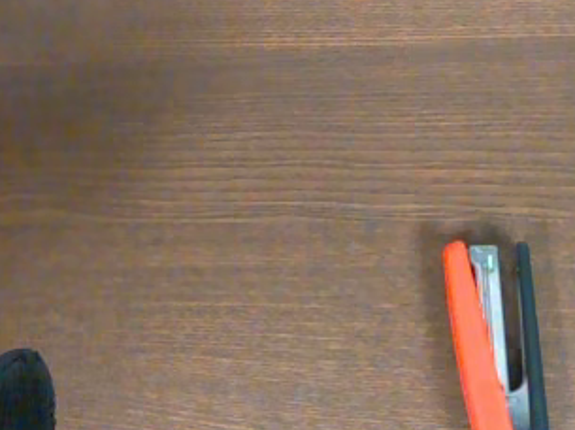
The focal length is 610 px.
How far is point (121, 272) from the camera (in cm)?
33.8
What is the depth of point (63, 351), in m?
0.33
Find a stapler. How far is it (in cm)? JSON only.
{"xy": [508, 412], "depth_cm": 26.3}
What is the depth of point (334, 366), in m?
0.30
